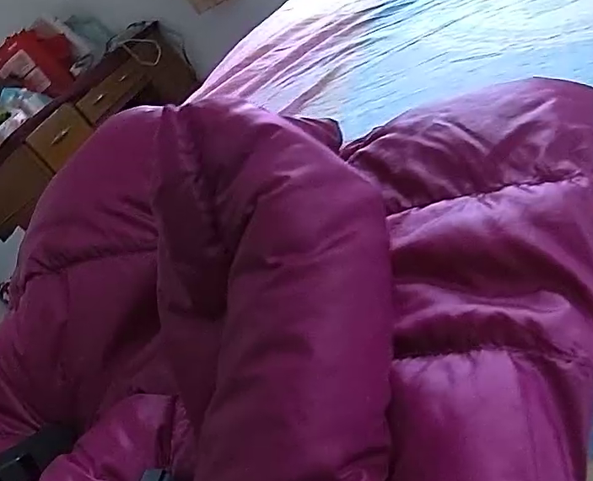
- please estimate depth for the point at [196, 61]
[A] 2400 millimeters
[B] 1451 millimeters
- A
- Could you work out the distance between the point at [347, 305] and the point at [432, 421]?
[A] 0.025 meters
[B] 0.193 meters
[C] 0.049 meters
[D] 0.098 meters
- A
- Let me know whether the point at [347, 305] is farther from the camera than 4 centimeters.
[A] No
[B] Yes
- B
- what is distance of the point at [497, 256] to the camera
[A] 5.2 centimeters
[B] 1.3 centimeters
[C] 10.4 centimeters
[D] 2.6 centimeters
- C
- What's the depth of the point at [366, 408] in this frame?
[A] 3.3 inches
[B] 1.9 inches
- A
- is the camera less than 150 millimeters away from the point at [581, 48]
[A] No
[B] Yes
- A
